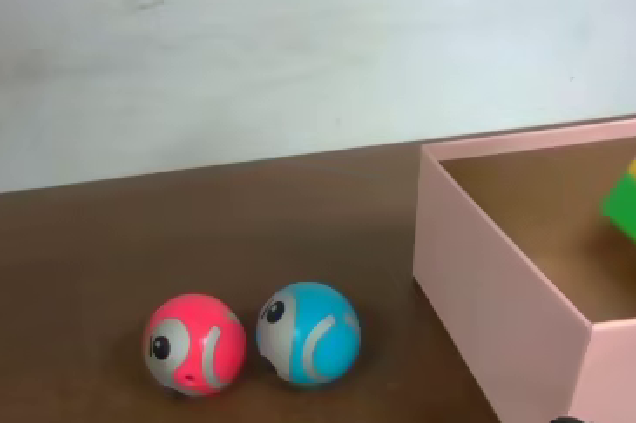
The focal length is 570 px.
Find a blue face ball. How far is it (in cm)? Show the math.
Position in the image: (307, 328)
Opposite edges: (307, 282), (307, 385)
Size in the image = 385 - 282 = 103 px
True size ≈ 5.6 cm
Depth = focal length * true size / size in the image = 570 * 5.6 / 103 = 31.0 cm
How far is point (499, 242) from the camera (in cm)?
27.7
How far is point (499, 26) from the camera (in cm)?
58.4
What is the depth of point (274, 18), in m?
0.55
